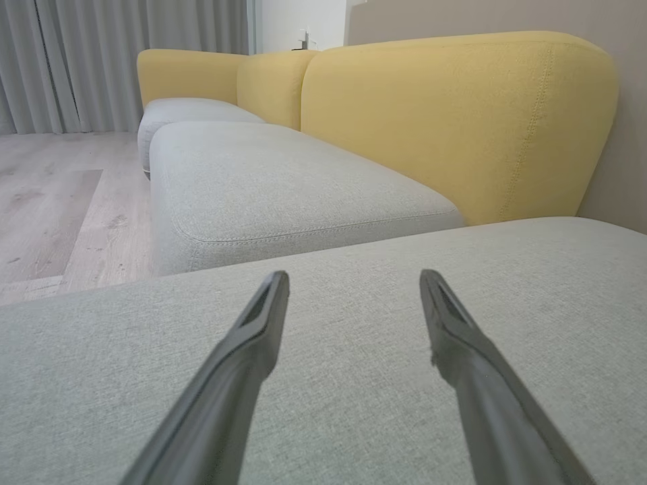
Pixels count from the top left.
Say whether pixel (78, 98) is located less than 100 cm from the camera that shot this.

No

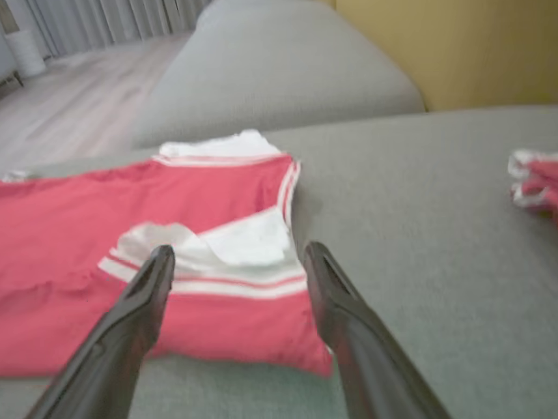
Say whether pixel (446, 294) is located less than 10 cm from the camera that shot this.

No

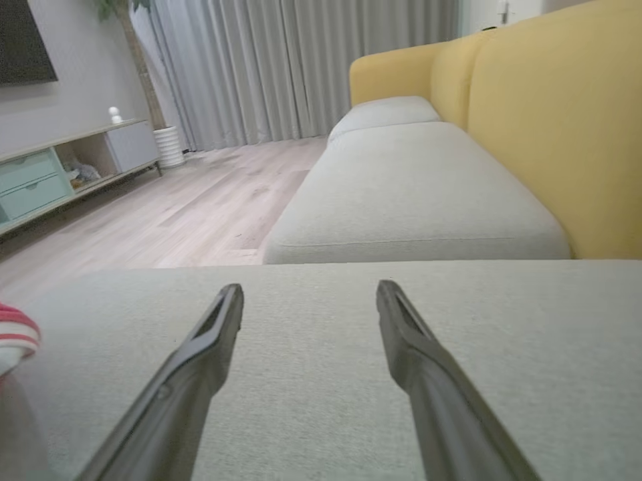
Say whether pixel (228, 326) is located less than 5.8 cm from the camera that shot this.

No

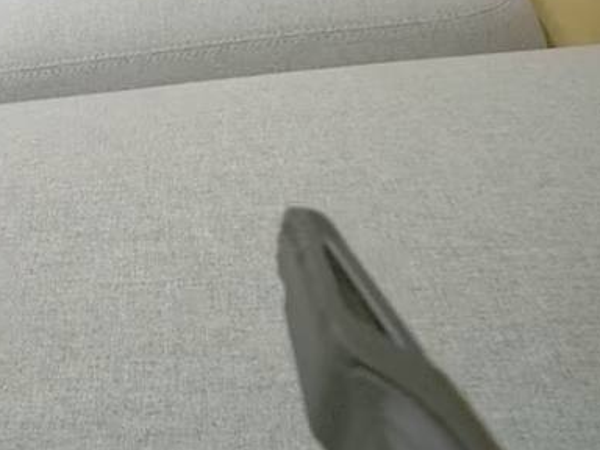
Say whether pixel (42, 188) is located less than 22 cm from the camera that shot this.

No

